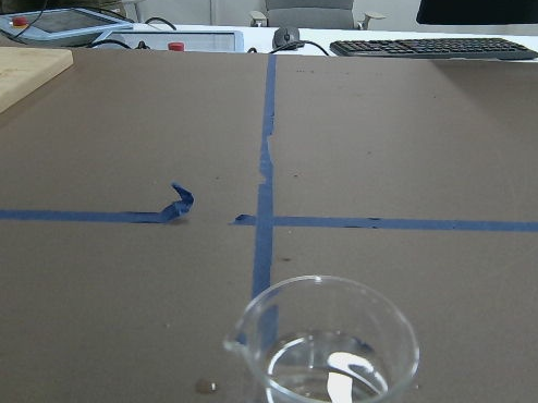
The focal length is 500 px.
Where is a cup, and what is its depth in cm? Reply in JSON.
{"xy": [318, 338], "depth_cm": 22.1}
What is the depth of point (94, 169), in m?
0.357
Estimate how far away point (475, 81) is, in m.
0.590
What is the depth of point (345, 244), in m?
0.286
